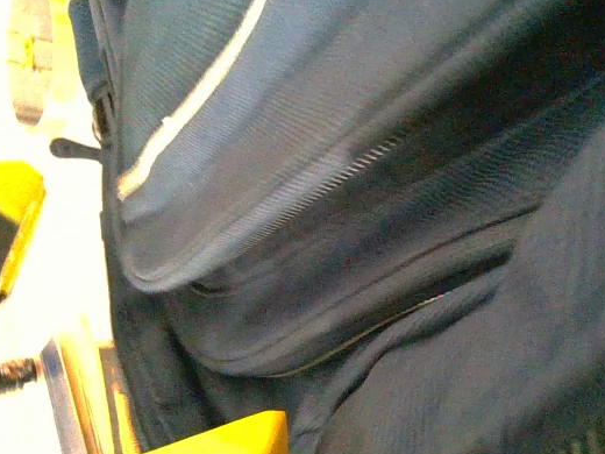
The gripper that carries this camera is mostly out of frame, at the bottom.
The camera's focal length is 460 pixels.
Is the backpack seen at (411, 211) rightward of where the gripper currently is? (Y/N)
Y
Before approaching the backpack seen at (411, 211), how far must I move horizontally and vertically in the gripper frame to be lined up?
It's 17 millimeters right and 35 millimeters up.
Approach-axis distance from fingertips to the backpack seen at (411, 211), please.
40 millimeters or so.
